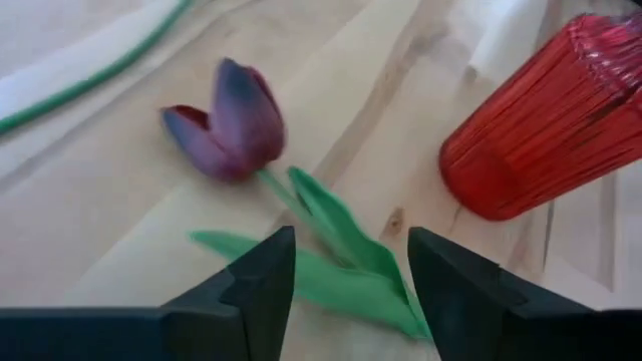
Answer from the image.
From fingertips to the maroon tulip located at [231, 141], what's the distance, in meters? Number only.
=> 0.060
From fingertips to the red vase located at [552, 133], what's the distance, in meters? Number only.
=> 0.095
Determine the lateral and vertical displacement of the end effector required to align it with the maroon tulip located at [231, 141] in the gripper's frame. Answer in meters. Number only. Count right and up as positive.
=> (-0.046, 0.028)
